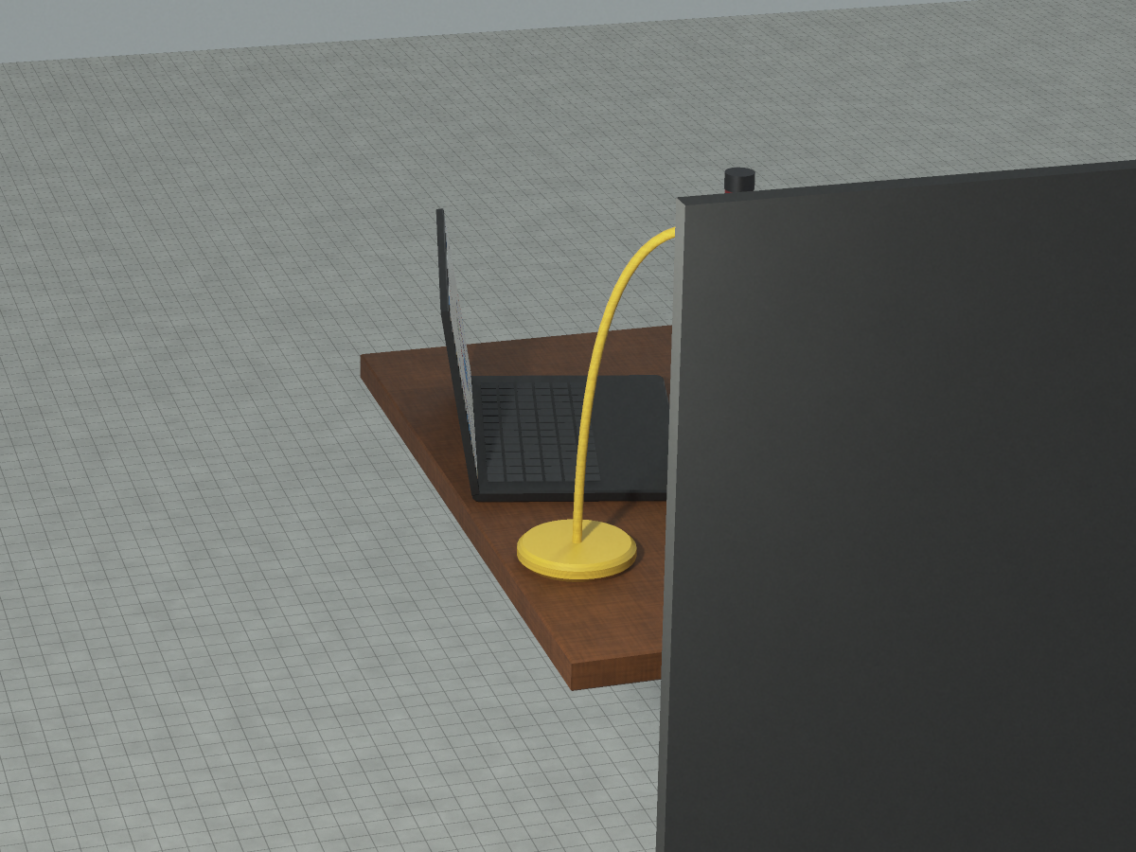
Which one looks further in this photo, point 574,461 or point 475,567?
point 475,567

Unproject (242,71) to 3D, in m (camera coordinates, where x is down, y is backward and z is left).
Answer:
(-0.829, -7.127, 0.760)

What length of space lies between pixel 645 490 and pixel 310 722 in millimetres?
1281

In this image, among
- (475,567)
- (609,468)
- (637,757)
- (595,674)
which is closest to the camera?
(595,674)

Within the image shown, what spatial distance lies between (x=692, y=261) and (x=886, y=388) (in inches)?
7.82

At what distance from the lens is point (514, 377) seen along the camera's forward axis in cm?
325.6

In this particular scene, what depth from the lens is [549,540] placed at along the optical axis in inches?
112.37

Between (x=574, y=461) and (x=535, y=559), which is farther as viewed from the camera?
(x=574, y=461)

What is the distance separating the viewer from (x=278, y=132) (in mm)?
6683

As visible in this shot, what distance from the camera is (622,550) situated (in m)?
2.835

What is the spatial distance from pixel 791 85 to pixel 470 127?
0.828 metres

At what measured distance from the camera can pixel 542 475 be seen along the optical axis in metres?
3.010

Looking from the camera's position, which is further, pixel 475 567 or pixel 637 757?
pixel 475 567

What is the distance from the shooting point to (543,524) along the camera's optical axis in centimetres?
288.6

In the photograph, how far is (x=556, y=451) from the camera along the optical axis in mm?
3068

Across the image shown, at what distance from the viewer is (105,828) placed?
3.868 m

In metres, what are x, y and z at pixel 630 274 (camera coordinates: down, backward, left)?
(-0.135, -2.718, -0.056)

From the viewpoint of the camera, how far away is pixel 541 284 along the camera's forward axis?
19.004ft

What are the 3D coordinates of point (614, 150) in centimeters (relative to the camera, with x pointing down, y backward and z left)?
(-59.8, -660.0, -10.1)

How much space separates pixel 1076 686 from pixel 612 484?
64.9 cm

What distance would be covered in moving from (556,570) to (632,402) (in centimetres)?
42.6

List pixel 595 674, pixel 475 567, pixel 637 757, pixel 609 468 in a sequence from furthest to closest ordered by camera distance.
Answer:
pixel 475 567 > pixel 637 757 > pixel 609 468 > pixel 595 674

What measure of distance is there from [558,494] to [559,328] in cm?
260.6
